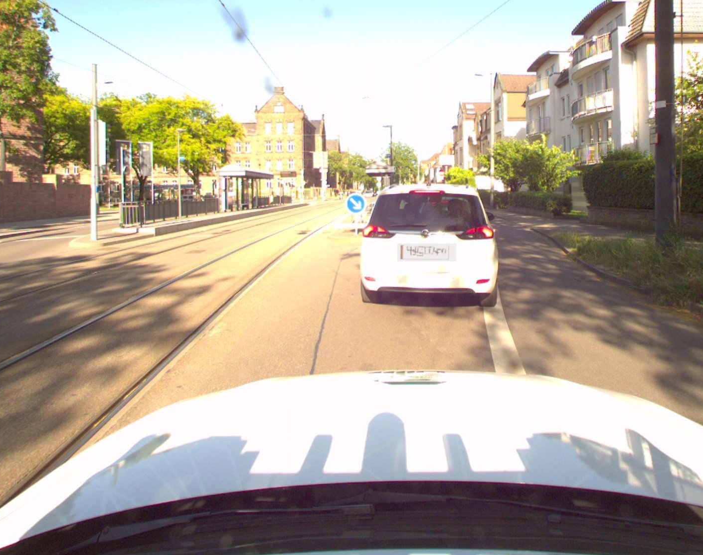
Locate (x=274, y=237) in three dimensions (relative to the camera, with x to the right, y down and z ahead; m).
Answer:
(-2.52, -1.41, 16.71)

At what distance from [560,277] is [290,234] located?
1120cm

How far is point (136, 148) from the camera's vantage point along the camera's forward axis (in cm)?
5343

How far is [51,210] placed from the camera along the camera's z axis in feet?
103

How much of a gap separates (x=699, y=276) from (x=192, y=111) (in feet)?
194

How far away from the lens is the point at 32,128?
129 feet

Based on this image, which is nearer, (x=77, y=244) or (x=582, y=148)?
(x=77, y=244)

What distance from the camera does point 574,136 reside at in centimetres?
2836

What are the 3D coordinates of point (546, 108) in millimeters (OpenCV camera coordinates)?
(14604, -12326, 33097)

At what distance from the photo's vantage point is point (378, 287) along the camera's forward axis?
20.0 feet

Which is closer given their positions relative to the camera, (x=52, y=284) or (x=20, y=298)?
(x=20, y=298)

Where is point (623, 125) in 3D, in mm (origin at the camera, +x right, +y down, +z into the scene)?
(13899, -7486, 22327)

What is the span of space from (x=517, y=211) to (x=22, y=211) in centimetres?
2804

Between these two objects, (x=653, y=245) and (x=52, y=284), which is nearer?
(x=653, y=245)

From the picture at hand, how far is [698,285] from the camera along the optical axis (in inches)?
232

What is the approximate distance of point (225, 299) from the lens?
7.43m

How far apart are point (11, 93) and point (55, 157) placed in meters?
31.7

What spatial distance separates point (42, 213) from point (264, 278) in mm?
27231

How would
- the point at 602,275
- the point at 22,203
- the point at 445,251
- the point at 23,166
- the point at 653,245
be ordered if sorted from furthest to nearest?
1. the point at 23,166
2. the point at 22,203
3. the point at 602,275
4. the point at 653,245
5. the point at 445,251

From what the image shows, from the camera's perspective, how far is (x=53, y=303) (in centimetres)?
765

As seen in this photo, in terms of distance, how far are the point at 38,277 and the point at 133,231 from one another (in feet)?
28.5

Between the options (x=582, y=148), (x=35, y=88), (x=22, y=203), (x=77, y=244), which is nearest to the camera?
(x=77, y=244)

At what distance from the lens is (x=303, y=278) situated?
8734 millimetres
